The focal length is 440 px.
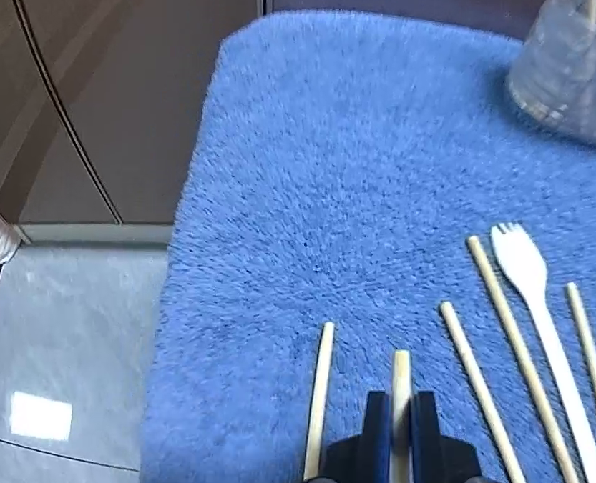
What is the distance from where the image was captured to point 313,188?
24.7 centimetres

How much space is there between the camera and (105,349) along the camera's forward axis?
26.55 inches

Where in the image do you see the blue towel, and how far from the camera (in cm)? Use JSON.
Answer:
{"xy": [337, 163], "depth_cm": 25.7}

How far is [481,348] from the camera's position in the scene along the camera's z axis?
19.8cm

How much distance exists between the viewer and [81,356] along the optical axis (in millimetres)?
668

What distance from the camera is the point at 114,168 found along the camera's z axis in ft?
1.827

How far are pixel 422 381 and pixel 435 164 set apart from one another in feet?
0.433

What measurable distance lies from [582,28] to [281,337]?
9.79 inches

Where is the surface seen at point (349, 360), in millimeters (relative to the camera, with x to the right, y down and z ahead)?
(23, 55, 198)

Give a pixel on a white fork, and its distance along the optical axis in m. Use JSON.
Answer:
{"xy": [522, 263], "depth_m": 0.217}

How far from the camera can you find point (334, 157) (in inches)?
10.19

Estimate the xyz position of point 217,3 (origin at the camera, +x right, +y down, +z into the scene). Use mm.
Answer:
(-82, -210, 348)

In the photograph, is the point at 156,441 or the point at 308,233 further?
the point at 308,233

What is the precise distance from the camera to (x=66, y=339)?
68.3 centimetres

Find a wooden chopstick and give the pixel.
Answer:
(401, 374)

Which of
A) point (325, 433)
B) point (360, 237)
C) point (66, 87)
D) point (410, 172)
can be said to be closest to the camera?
point (325, 433)

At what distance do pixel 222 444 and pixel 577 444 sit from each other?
0.172 m

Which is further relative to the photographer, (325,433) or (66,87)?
(66,87)

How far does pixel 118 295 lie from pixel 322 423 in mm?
628

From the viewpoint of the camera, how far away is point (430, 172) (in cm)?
25.2
